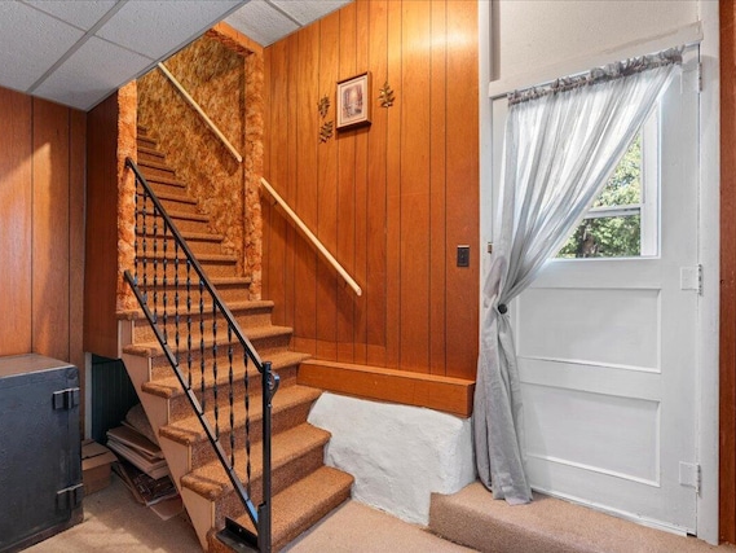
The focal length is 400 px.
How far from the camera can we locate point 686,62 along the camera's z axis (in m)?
1.75

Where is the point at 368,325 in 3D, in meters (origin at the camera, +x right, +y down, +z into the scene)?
(0.00, 0.33, 2.68)

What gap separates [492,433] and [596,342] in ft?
2.28

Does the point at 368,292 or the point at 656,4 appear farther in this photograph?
the point at 368,292

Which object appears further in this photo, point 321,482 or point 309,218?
point 309,218

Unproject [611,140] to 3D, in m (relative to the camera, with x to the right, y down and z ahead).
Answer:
(1.16, -0.65, 1.90)

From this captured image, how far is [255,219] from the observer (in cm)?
324

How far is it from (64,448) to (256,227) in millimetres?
1838

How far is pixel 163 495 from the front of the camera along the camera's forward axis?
240 centimetres

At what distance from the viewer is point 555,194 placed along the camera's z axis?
2013mm

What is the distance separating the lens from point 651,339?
72.8 inches

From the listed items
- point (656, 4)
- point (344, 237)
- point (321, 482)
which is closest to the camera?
point (656, 4)

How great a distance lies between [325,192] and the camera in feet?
9.54

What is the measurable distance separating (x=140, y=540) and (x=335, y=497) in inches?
38.7

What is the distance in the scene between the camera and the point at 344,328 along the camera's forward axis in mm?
2796

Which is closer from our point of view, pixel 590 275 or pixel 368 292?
pixel 590 275

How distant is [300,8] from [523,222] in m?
2.19

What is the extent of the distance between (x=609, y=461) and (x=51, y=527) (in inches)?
108

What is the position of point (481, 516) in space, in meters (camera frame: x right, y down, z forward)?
(0.55, 1.15, 1.92)

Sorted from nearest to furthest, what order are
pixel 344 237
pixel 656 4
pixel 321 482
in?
pixel 656 4 < pixel 321 482 < pixel 344 237

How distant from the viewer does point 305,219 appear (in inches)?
118

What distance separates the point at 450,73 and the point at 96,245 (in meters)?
2.41

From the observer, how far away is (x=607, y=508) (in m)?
1.92
